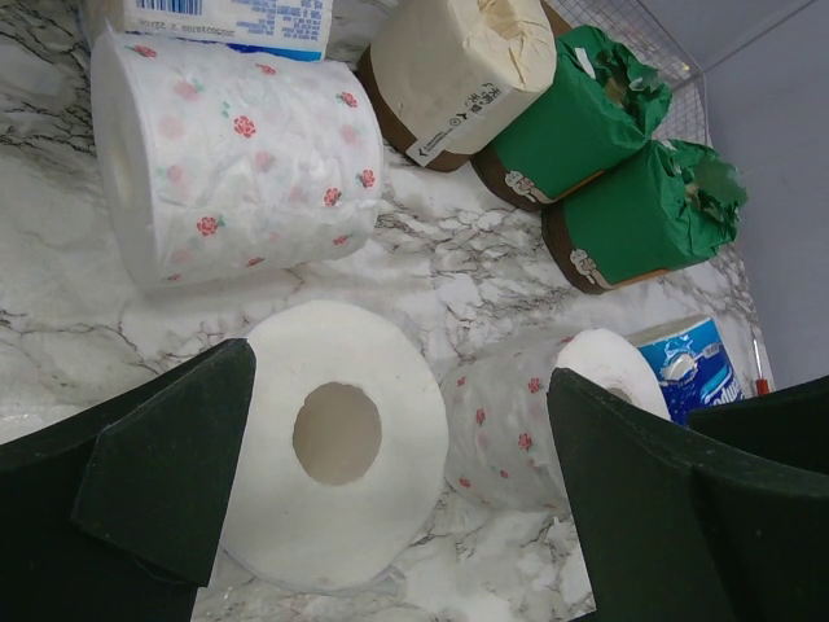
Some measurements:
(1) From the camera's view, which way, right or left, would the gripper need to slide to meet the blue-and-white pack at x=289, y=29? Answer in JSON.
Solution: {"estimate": "left"}
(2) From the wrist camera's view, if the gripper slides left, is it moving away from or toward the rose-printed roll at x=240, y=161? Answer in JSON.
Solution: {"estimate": "toward"}
